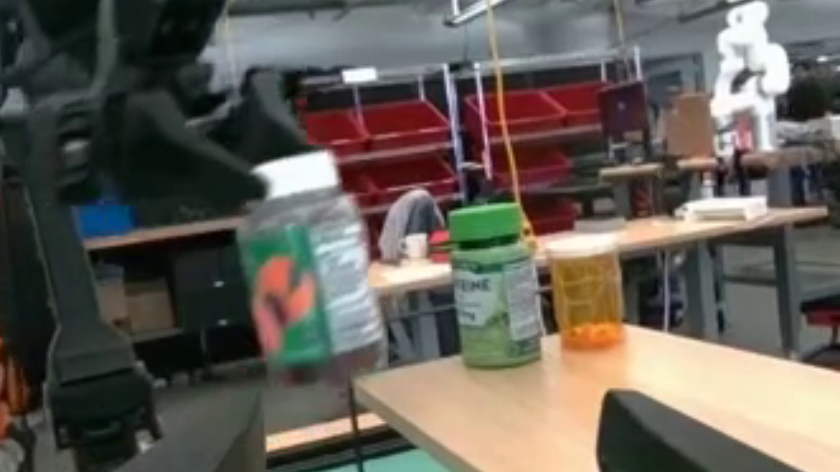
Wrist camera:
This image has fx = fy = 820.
> On which side, left or right, of the fingers is the cap at (300, 173)?
(a) left (b) right
a
> Along the approach axis only, how far from the fingertips to the cap at (300, 173)?
(a) 31 centimetres (b) 17 centimetres
a
